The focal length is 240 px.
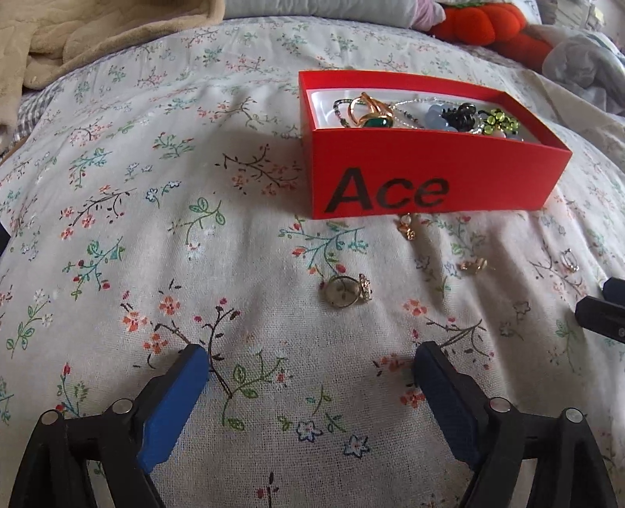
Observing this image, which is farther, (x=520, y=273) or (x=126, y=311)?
(x=520, y=273)

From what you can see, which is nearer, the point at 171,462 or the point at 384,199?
the point at 171,462

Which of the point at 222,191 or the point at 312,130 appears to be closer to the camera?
the point at 312,130

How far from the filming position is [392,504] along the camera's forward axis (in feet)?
0.24

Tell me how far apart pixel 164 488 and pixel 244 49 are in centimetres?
50.6

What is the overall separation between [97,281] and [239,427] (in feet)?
0.34

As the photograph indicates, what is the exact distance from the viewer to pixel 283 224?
0.512 ft

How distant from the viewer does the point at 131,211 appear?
0.491 feet

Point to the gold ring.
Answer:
(346, 291)

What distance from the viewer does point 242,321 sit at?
0.12m

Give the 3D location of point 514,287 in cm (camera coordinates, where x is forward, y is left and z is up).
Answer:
(13.1, -11.2, -1.3)

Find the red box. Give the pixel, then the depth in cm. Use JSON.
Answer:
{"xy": [429, 187], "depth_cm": 14.9}

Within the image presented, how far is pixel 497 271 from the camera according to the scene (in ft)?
0.46

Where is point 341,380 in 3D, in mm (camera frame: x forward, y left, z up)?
(106, -11, -46)

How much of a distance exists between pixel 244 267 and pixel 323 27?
1.515ft

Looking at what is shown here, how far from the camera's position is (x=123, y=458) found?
46 millimetres

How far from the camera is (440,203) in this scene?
16.0 centimetres

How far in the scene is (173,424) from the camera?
0.07 meters

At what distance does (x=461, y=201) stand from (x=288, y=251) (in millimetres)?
110
